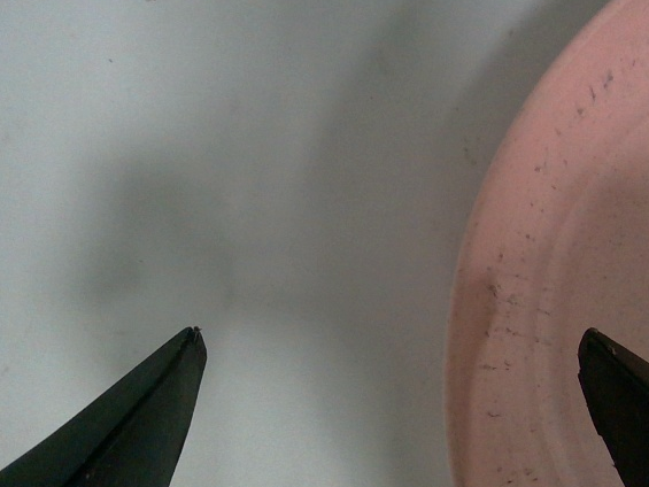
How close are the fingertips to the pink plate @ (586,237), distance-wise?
roughly 60 mm
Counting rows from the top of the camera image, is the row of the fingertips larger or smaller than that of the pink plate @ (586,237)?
larger
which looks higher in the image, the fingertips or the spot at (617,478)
the fingertips
